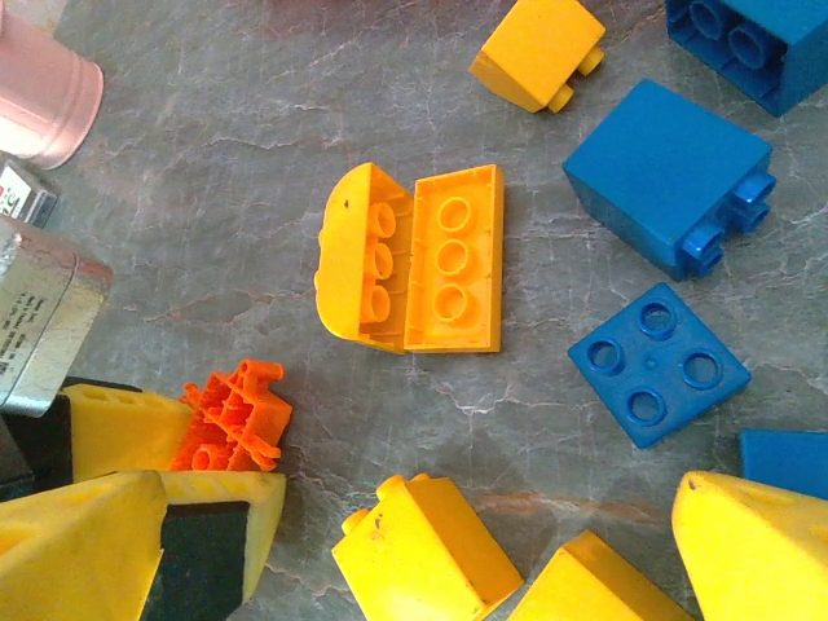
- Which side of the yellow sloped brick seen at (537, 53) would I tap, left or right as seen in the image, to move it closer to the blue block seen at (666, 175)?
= left
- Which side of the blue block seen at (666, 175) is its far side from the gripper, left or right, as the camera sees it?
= right
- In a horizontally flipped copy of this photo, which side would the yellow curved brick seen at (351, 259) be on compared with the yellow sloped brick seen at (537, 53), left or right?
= right
